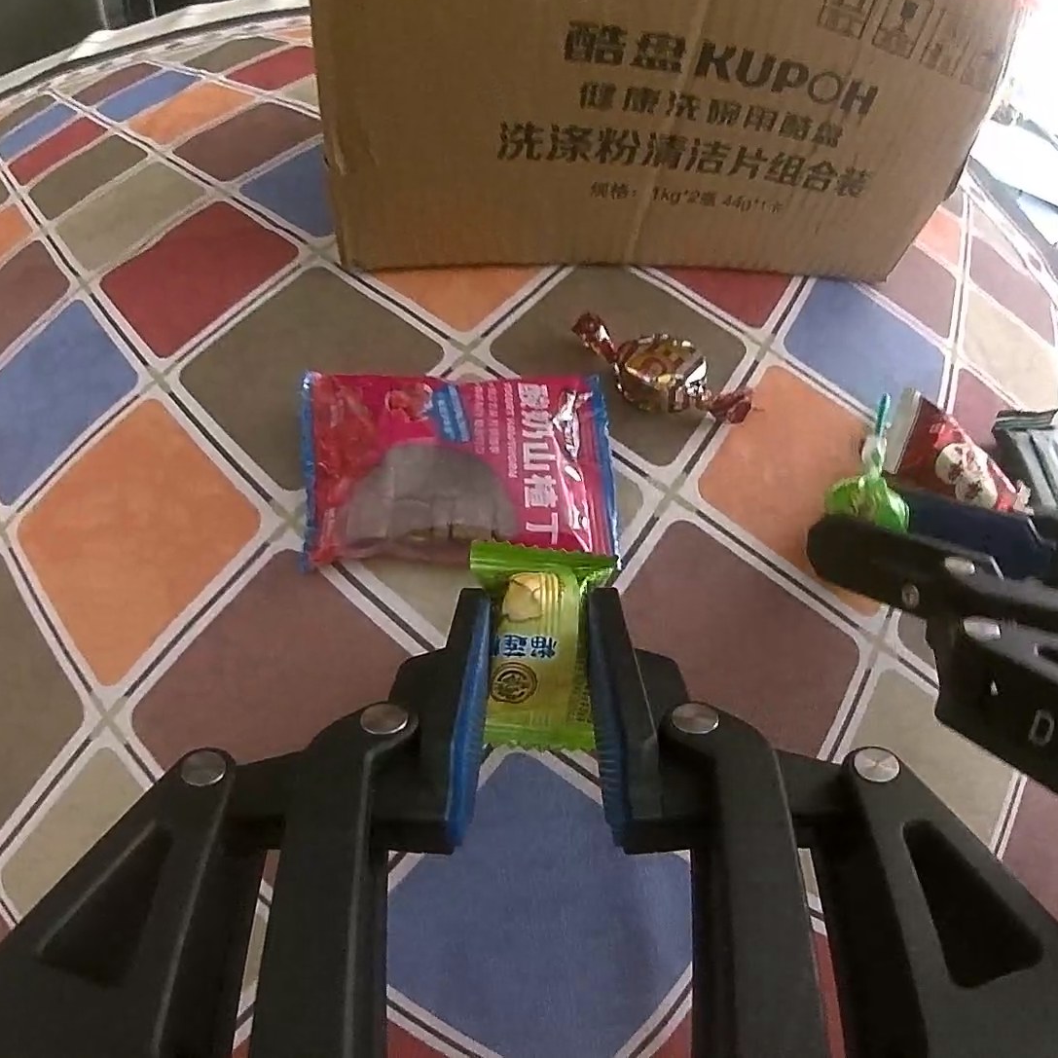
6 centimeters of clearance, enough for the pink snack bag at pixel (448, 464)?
yes

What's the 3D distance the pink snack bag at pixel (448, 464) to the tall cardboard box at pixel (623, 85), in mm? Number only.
115

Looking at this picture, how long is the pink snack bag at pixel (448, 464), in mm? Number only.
79

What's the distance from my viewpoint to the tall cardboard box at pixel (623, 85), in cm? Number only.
14.3

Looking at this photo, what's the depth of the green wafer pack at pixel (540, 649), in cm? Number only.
11.0

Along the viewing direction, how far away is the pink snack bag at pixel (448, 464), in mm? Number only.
145

